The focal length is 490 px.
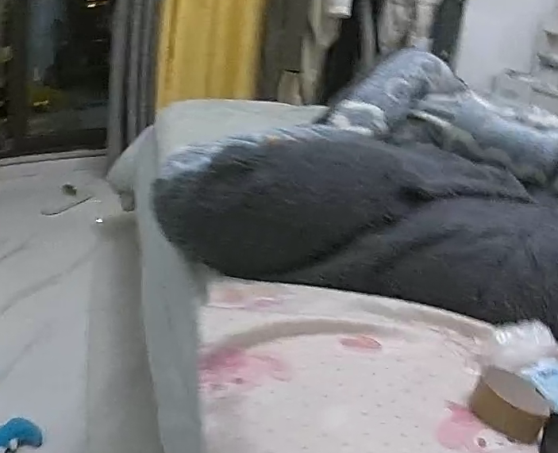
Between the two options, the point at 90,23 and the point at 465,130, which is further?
the point at 90,23

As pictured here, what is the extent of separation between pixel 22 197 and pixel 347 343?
182.5cm

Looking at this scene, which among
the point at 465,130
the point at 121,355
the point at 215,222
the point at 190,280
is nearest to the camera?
the point at 215,222

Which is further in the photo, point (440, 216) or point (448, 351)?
point (440, 216)

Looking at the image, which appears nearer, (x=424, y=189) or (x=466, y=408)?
(x=466, y=408)

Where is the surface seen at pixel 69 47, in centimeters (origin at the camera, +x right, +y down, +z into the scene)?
(-100.1, -91.4, 211.7)

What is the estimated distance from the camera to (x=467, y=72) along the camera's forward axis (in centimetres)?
240.8

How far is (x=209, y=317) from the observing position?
1.151 feet

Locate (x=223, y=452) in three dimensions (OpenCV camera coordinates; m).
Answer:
(-0.035, 0.136, 0.273)

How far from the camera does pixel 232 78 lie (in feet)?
6.557

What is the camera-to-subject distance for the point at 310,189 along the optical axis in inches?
15.23

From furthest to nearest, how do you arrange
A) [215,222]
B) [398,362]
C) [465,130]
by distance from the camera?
[465,130]
[215,222]
[398,362]

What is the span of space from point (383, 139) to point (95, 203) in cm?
133.0

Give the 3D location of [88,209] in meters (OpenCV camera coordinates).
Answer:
(-0.686, -0.087, 1.687)

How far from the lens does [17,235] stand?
1478 mm

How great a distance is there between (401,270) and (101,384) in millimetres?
724

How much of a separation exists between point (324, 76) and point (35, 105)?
138.3cm

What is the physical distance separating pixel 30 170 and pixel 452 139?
195.5cm

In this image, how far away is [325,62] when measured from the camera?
192.4 centimetres

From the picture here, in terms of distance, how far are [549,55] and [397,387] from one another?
2.725 meters

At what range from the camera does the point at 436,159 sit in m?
0.570

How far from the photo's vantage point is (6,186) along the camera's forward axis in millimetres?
1923

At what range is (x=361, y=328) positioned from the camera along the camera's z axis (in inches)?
13.61
